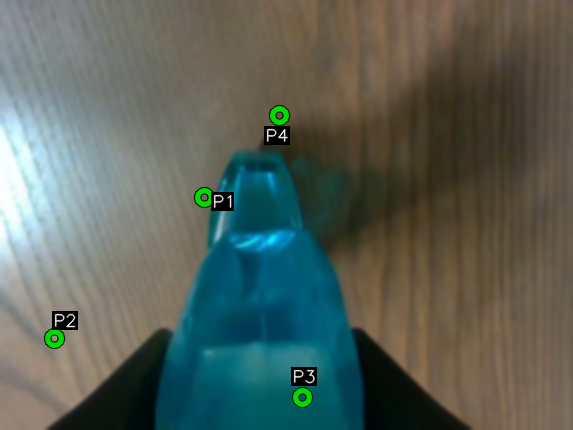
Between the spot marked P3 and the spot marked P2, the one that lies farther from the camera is the spot marked P2.
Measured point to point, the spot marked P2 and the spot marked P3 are 202 mm apart.
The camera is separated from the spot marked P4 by 192 mm.
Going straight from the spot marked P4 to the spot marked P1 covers 57 mm.
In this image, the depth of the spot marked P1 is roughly 199 mm.
